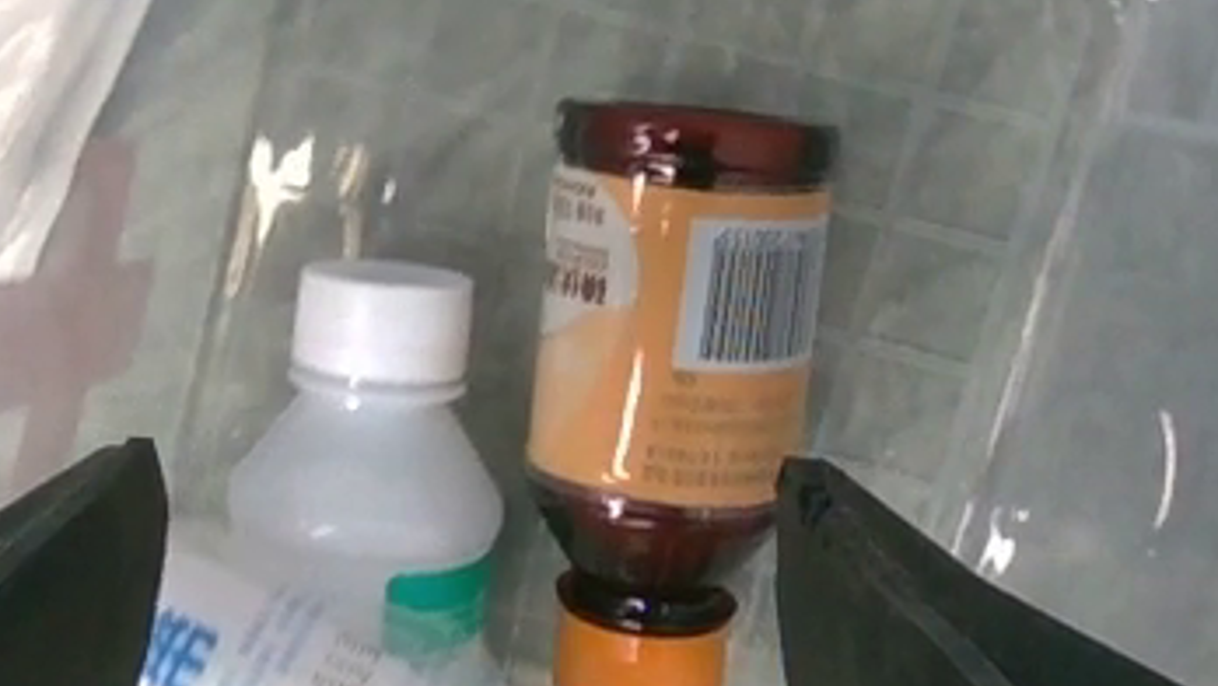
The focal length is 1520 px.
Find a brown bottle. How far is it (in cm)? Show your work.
Pixel: (691, 190)
Edges: (535, 405), (803, 430)
Size in the image = sqrt((803 - 535)**2 + (430 - 405)**2) = 269 px
Physical size ~ 4.2 cm
Depth = focal length * physical size / size in the image = 1520 * 4.2 / 269 = 23.7 cm
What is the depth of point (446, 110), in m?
0.273
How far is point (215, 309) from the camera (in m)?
0.284
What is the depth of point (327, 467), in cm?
24.4
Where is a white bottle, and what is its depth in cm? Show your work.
Pixel: (362, 488)
Edges: (344, 616), (409, 265)
Size in the image = sqrt((409 - 344)**2 + (616 - 265)**2) = 357 px
Physical size ~ 5.6 cm
Depth = focal length * physical size / size in the image = 1520 * 5.6 / 357 = 23.8 cm
